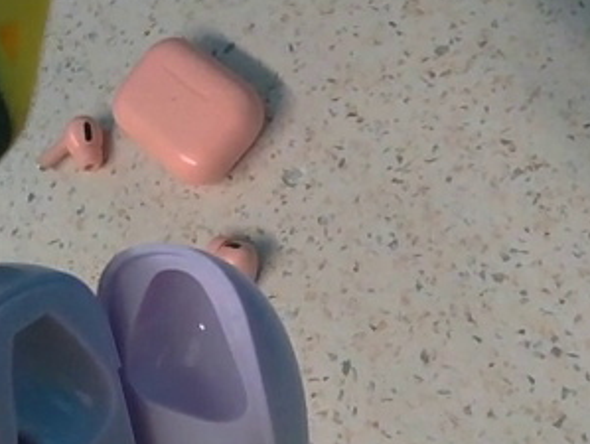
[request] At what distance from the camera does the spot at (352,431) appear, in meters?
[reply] About 0.255 meters
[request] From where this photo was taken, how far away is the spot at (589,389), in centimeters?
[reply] About 23.6 centimeters
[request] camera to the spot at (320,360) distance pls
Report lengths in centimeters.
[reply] About 26.5 centimeters
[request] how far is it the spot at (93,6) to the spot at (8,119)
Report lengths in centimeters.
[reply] About 25.5 centimeters
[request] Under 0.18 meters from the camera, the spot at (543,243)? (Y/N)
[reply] N
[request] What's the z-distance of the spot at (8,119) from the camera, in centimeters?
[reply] About 10.5 centimeters
